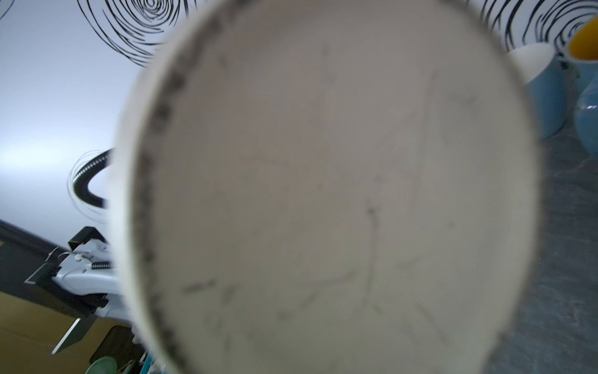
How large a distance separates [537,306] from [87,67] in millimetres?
939

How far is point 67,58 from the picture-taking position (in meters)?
0.527

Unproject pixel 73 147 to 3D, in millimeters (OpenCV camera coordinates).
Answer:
(-600, -98, 572)

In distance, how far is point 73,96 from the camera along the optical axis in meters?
0.546

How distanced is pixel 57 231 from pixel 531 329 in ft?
3.320

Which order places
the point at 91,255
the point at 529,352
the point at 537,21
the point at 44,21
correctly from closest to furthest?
the point at 529,352 → the point at 91,255 → the point at 537,21 → the point at 44,21

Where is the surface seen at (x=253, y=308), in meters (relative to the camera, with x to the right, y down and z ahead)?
(-0.007, 0.021, 0.038)

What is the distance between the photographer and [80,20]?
0.516m

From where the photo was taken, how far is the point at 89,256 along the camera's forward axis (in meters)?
0.301

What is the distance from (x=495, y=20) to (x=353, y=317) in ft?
1.901

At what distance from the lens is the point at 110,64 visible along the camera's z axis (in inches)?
21.68

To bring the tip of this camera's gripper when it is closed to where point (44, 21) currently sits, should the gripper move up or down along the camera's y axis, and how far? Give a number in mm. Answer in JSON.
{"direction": "up", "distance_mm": 422}

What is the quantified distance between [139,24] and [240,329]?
0.766m

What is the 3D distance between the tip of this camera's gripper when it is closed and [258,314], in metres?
0.064

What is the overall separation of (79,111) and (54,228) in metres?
0.334

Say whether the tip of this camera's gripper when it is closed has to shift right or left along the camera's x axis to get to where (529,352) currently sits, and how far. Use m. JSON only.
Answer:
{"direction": "right", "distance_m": 0.232}

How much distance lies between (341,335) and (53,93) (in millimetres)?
833

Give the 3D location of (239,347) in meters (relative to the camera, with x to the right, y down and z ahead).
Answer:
(-0.009, 0.027, 0.037)

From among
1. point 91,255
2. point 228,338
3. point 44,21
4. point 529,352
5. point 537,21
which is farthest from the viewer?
point 44,21

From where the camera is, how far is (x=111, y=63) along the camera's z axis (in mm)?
551

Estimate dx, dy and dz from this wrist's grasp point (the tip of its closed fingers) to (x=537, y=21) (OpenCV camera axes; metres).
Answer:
(0.404, -0.303, 0.249)

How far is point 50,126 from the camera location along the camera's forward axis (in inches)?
21.60

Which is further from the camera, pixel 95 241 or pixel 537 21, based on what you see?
pixel 537 21

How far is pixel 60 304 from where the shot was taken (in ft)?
1.036

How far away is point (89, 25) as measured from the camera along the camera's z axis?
20.57 inches

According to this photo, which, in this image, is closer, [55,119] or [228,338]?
[228,338]

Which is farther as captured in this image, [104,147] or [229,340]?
[104,147]
